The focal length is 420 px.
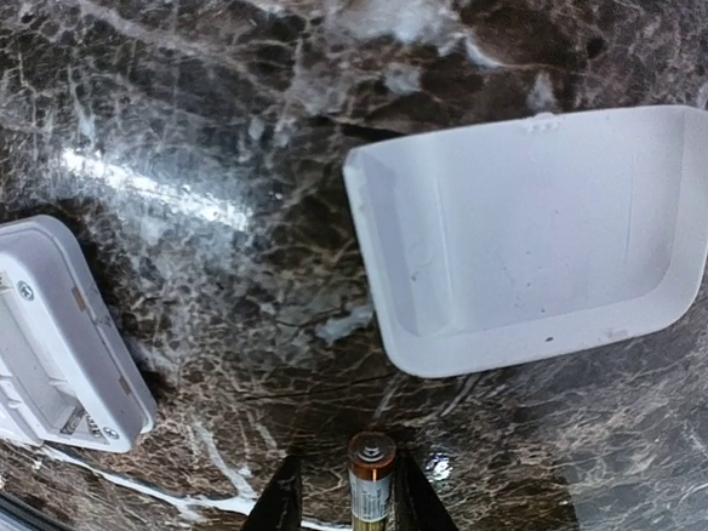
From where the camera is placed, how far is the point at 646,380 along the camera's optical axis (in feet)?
0.259

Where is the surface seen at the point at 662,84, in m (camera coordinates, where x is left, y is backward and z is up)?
(-0.048, -0.048, 0.028)

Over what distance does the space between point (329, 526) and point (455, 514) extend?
0.040 meters

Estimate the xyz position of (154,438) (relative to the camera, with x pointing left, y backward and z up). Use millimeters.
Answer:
(53, -96, -46)

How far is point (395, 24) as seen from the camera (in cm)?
4.8

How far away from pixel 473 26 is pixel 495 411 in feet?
0.244

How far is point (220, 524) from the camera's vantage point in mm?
120

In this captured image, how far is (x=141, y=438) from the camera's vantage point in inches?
3.79

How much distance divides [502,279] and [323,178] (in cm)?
3.2

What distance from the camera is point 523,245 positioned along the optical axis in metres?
0.061

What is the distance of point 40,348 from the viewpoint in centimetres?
7.6

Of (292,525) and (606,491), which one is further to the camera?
(606,491)

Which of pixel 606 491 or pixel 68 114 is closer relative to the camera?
pixel 68 114

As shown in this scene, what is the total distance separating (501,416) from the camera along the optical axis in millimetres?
84

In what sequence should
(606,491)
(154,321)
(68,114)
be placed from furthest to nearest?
(606,491), (154,321), (68,114)

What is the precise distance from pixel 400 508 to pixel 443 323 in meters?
0.046

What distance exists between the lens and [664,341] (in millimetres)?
73

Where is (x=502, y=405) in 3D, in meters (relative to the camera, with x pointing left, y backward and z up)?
(-0.032, -0.082, -0.030)

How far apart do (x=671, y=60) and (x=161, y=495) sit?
0.170 m

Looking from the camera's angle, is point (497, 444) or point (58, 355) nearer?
point (58, 355)

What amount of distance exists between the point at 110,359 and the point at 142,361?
0.034 feet

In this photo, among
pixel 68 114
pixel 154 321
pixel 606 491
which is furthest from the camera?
pixel 606 491

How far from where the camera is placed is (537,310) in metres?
0.066
